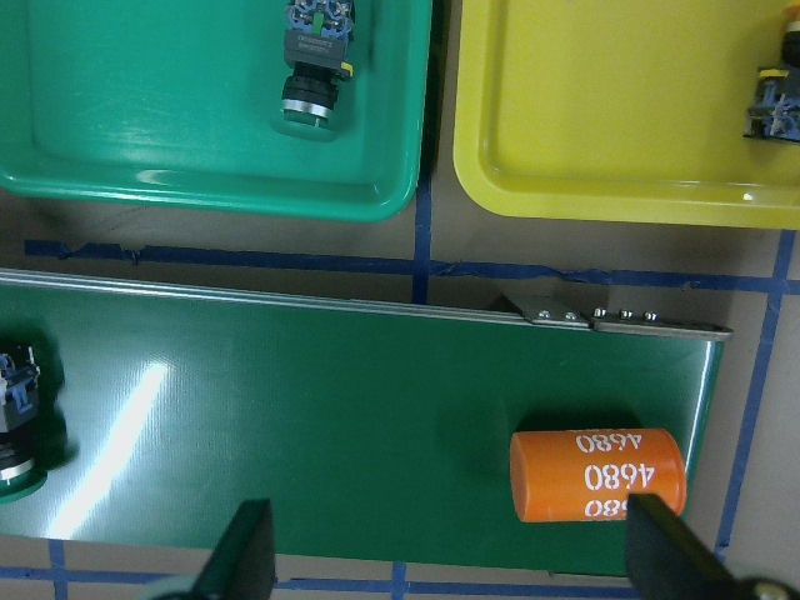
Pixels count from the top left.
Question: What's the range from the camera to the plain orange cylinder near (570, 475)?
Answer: Roughly 279 mm

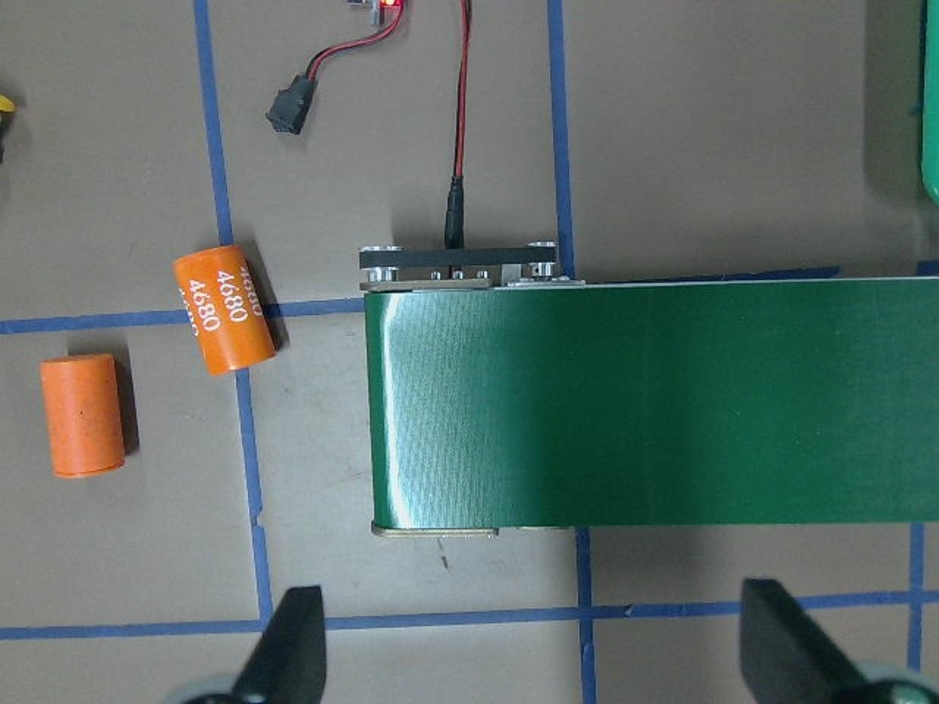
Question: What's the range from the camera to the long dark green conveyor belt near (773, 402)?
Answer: Roughly 407 mm

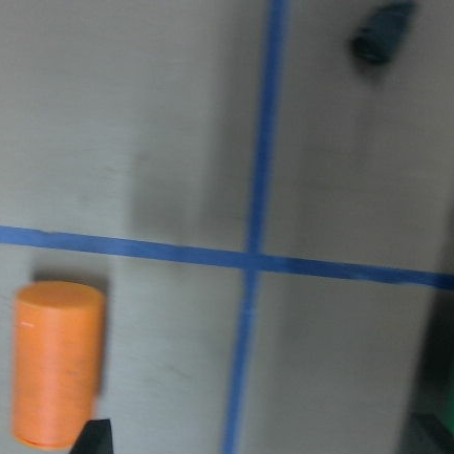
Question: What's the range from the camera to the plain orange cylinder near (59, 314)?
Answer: Roughly 248 mm

